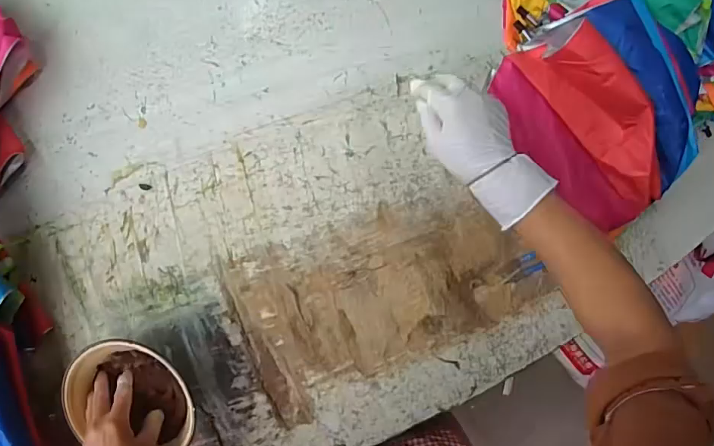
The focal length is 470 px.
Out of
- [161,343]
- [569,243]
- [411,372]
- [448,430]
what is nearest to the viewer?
[569,243]

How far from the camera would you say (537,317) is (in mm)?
586

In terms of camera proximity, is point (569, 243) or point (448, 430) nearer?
point (569, 243)

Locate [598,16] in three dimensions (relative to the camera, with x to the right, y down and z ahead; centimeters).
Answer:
(32.4, -26.9, 51.6)

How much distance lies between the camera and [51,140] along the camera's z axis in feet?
1.598

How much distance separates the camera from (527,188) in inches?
15.46

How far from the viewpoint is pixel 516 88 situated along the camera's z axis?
0.588 m

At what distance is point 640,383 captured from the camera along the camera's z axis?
27.5 cm

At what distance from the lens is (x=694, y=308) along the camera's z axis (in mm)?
1212

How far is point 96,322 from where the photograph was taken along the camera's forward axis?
481mm

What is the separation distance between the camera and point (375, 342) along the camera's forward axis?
542 millimetres

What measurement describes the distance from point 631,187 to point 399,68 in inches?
14.07

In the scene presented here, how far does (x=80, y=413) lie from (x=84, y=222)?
0.733ft

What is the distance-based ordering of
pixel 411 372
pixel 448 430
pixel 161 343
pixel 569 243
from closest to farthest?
1. pixel 569 243
2. pixel 161 343
3. pixel 411 372
4. pixel 448 430

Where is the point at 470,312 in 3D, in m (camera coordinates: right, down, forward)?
(0.143, 0.114, 0.569)

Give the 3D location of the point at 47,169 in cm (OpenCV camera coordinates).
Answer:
(-38.6, -6.1, 48.6)

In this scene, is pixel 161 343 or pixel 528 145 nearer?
pixel 161 343

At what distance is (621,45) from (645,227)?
0.295m

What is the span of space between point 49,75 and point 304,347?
1.582 feet

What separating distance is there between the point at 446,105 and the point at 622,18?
0.337 m

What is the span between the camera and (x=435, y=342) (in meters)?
0.554

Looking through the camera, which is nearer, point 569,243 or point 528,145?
point 569,243

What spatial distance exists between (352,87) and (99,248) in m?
0.369
